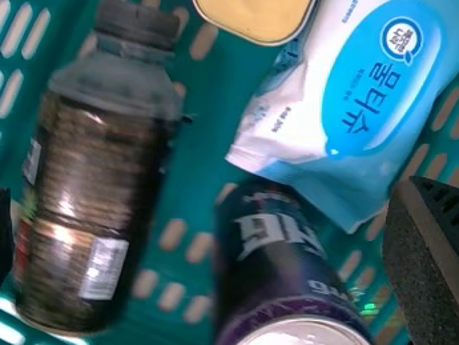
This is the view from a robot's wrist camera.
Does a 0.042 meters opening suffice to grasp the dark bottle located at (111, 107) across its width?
nope
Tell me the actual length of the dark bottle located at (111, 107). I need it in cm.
roughly 16.1 centimeters
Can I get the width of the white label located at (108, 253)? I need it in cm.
roughly 1.6 centimeters
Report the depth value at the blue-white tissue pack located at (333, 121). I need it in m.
roughly 0.246 meters
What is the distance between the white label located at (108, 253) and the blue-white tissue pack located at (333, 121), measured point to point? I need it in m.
roughly 0.123 meters
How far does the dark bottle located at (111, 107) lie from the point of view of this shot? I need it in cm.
roughly 22.9 centimeters
